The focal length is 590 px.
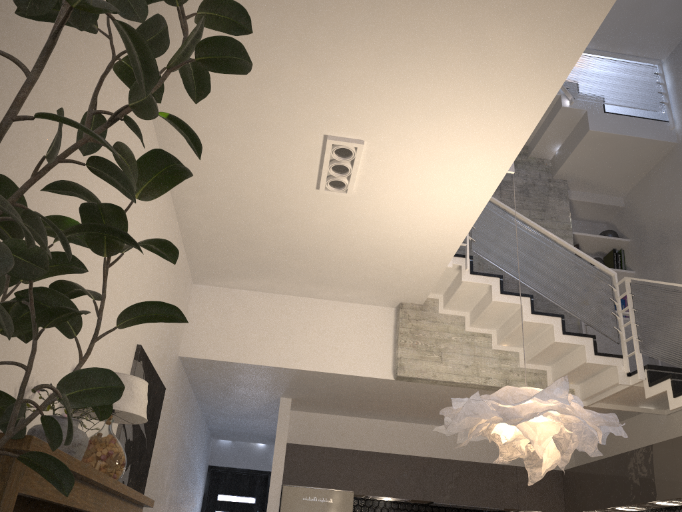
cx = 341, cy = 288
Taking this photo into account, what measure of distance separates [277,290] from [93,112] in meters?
4.94

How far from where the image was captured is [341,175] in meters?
4.35

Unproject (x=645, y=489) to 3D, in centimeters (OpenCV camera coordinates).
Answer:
(302, 199, 586)

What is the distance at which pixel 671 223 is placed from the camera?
21.4 ft

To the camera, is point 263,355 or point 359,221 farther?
point 263,355

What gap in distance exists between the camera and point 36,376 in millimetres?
2629

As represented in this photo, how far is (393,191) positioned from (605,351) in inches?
134

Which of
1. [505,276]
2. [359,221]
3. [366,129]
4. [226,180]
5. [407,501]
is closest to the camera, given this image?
[366,129]

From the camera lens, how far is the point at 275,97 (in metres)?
3.71

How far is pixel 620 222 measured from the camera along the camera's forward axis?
7587 millimetres

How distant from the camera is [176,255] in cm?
190

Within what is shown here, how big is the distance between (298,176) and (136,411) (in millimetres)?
2153

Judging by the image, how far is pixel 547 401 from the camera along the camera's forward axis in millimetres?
3347

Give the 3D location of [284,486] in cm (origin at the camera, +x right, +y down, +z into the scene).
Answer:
(-65, 226, 676)

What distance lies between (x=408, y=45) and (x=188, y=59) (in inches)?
77.8

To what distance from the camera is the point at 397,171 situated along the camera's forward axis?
430 centimetres

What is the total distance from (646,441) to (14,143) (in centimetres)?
668

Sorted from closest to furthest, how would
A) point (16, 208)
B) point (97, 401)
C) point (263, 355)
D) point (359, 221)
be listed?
point (97, 401)
point (16, 208)
point (359, 221)
point (263, 355)

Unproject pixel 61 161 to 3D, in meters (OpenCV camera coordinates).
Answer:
(-0.65, -0.30, 1.38)

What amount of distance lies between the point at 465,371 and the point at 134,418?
375cm

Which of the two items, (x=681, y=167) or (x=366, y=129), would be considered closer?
(x=366, y=129)

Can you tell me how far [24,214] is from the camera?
1.22 m

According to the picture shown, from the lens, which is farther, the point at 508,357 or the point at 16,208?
the point at 508,357
